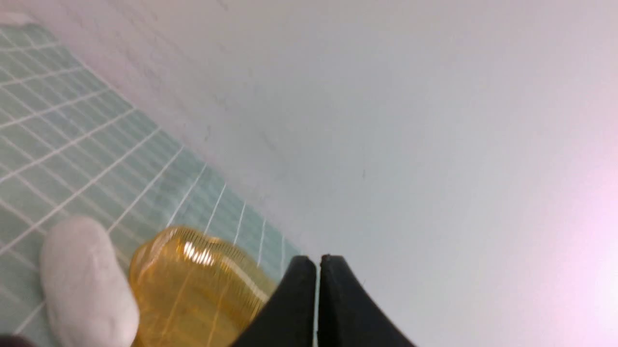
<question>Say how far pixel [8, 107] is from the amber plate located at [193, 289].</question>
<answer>Around 0.265 meters, point to point.</answer>
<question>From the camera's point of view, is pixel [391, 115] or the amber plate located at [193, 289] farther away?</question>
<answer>It would be pixel [391, 115].</answer>
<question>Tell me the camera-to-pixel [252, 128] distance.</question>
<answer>It's about 0.660 meters away.</answer>
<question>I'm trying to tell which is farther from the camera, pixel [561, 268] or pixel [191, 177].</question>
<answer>That would be pixel [561, 268].</answer>
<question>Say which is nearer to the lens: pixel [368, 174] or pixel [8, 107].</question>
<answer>Pixel [8, 107] is nearer the lens.</answer>
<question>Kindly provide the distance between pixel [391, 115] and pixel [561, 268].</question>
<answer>They're about 0.401 meters apart.</answer>
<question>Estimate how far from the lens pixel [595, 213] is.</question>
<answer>Estimated at 0.701 meters.</answer>
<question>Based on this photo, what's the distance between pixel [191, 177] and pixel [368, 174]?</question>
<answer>0.267 meters or so.</answer>
